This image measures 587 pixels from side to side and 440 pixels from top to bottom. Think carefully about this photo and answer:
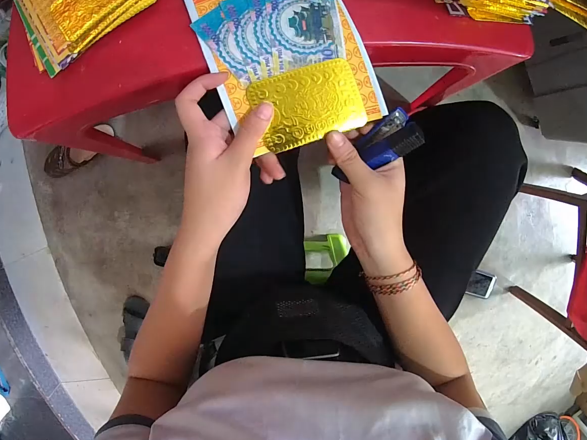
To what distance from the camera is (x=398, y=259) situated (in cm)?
28.2

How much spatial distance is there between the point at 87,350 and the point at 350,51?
1.11m

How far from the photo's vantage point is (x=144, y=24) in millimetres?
225

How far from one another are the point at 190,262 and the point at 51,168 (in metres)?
0.75

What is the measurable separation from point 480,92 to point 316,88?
2.499 feet

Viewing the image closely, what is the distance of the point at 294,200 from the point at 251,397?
0.24m

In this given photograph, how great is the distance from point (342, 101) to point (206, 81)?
0.383 ft

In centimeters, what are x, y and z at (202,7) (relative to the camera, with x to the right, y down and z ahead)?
(-7.9, -19.8, 22.7)

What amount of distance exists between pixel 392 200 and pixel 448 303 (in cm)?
18.5

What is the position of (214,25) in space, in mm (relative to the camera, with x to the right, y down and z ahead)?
(-67, -174, 230)

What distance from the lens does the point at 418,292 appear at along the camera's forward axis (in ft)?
0.94

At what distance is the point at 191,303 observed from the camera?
0.872ft

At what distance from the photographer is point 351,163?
26.8cm

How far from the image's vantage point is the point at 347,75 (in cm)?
25.0

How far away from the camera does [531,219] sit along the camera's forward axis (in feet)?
2.70

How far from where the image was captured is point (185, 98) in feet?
0.75

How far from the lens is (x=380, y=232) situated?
0.27 meters

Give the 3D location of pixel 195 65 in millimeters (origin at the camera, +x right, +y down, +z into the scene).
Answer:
(-85, -140, 242)
